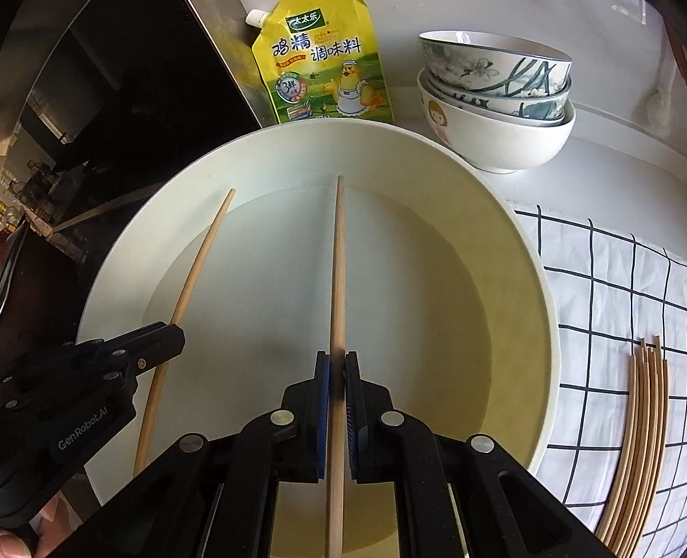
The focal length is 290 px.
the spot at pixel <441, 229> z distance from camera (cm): 17
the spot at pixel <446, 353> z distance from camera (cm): 14
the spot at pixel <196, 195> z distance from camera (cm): 21
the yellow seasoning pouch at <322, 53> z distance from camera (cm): 22
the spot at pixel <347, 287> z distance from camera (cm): 17
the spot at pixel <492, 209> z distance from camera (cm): 12
